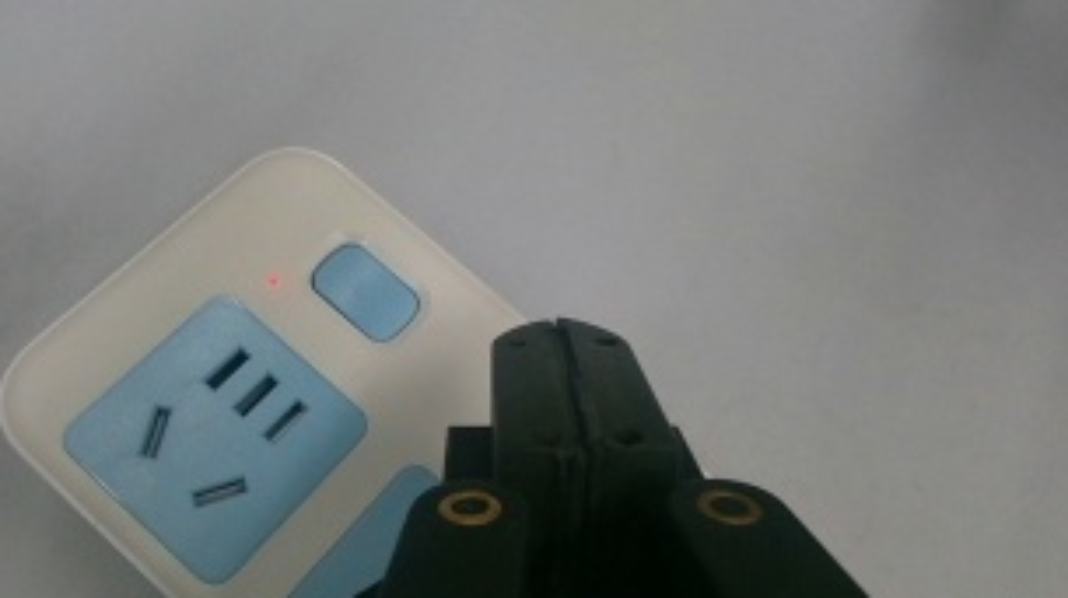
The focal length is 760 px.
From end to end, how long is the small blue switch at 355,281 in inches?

Roughly 0.7 inches.

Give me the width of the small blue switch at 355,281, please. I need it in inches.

Roughly 0.5 inches.

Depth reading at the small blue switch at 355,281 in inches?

Roughly 5.2 inches.

